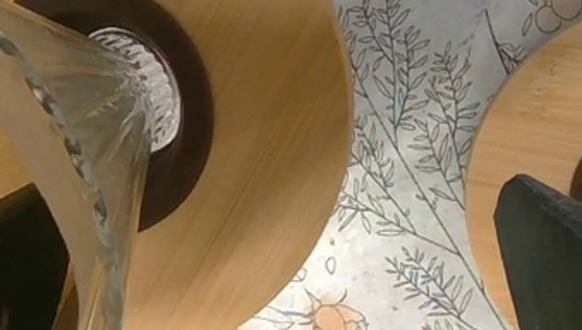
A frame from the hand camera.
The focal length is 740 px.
The surface at (430, 110) is how far from the surface at (371, 322)?
A) 4 centimetres
B) 17 centimetres
C) 8 centimetres
D) 36 centimetres

C) 8 centimetres

Quick sanity check: the surface at (435, 141) more than 32 centimetres out from the camera?
A) Yes
B) No

B) No

The surface at (479, 19) is how far from the surface at (435, 141)?
A) 6 centimetres
B) 12 centimetres
C) 9 centimetres
D) 4 centimetres

D) 4 centimetres

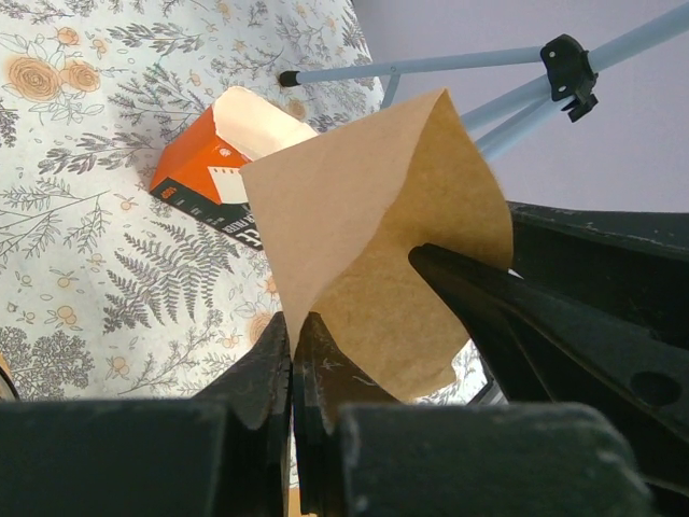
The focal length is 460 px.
The surface at (648, 139) is how far from the surface at (325, 93)?
A) 400 centimetres
B) 188 centimetres
C) 89 centimetres
D) 42 centimetres

D) 42 centimetres

Quick sanity check: the surface at (648, 139) more than 30 centimetres out from the camera?
A) Yes
B) No

A) Yes

The surface at (551, 280) is how far from the surface at (561, 29)?
A) 104 centimetres
B) 61 centimetres
C) 176 centimetres

B) 61 centimetres

